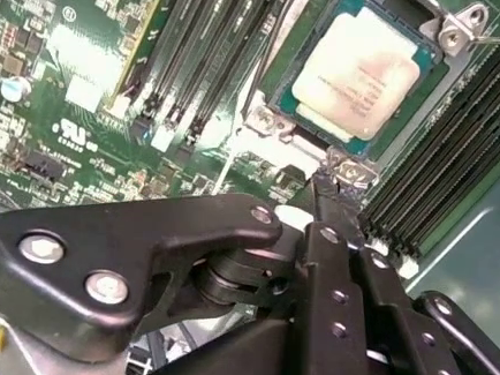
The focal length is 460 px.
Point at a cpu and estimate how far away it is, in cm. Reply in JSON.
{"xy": [360, 69], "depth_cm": 18.7}
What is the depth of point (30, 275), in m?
0.064
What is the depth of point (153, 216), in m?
0.092
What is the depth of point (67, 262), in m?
0.070
